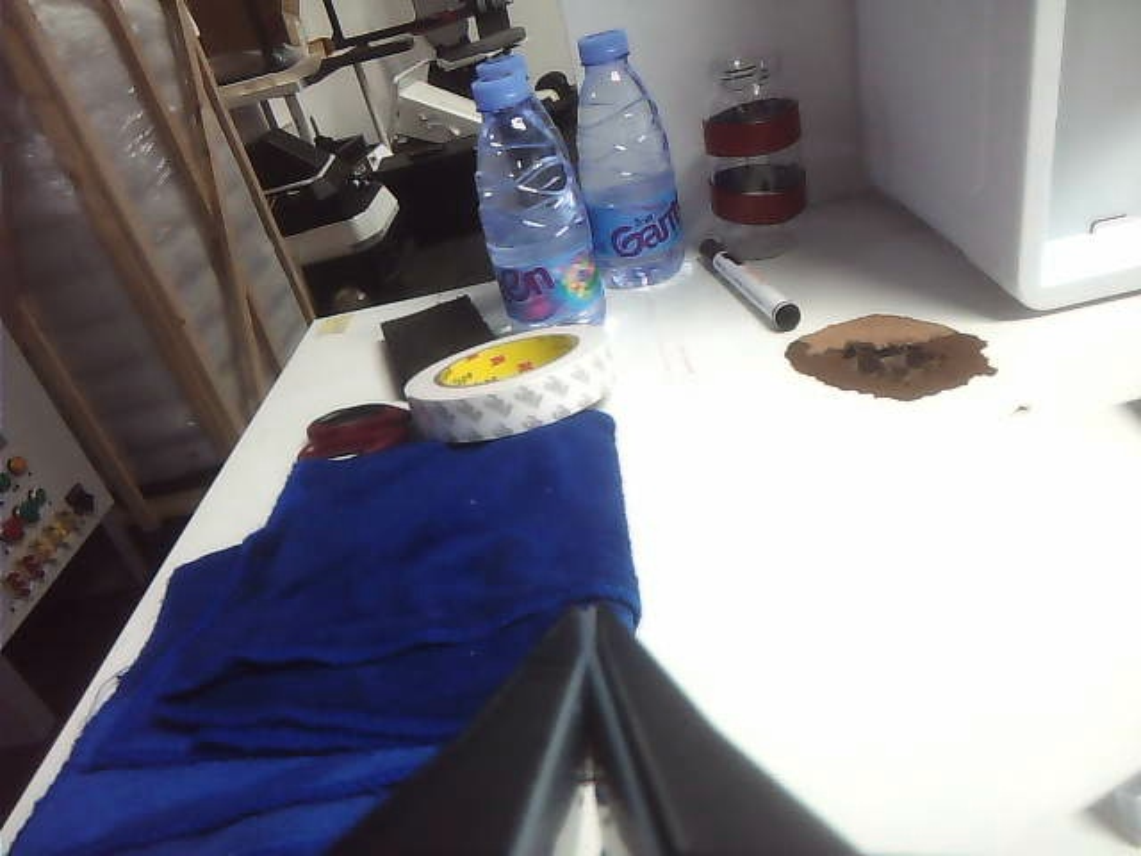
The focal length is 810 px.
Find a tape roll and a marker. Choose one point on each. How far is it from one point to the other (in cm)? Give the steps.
Tape roll: at (512, 384), depth ~ 40.3 cm
Marker: at (781, 312), depth ~ 47.0 cm
Difference in the image plane ~ 15.7 cm
Depth difference = 47.0 - 40.3 = 6.7 cm
Distance = sqrt(difference in the image plane**2 + depth difference**2) = sqrt(15.7**2 + 6.7**2) = 17.1 cm
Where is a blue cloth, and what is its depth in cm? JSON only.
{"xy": [318, 651], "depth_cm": 29.7}
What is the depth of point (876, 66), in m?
0.539
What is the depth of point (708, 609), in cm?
29.5
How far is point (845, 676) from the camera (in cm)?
25.9
